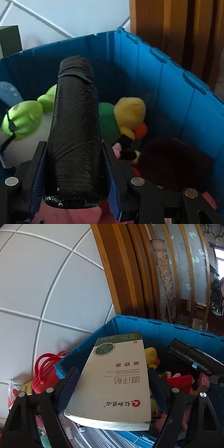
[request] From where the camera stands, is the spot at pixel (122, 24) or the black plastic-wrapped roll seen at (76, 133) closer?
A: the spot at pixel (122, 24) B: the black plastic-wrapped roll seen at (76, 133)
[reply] B
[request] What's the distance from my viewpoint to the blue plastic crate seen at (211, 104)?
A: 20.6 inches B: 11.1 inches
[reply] B
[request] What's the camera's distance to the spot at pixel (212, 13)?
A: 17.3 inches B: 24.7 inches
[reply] B
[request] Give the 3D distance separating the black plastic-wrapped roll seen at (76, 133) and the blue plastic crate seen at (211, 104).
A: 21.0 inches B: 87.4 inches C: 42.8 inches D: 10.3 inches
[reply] D
